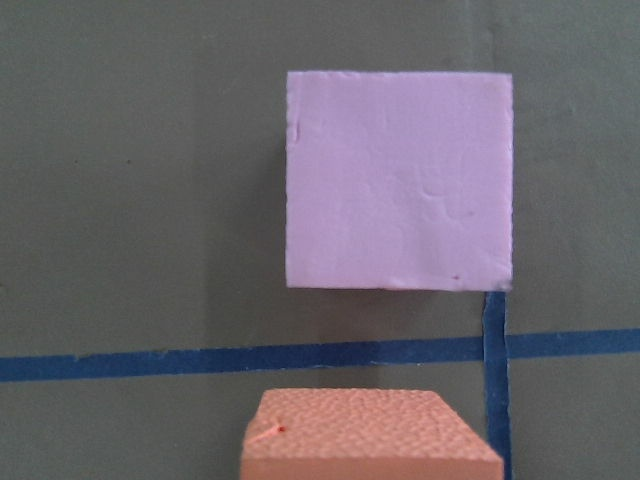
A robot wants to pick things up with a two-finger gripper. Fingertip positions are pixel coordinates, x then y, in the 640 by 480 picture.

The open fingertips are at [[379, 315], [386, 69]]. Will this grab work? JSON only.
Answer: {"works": true}

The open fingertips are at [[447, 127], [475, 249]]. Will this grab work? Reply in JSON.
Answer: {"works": false, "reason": "too_narrow"}

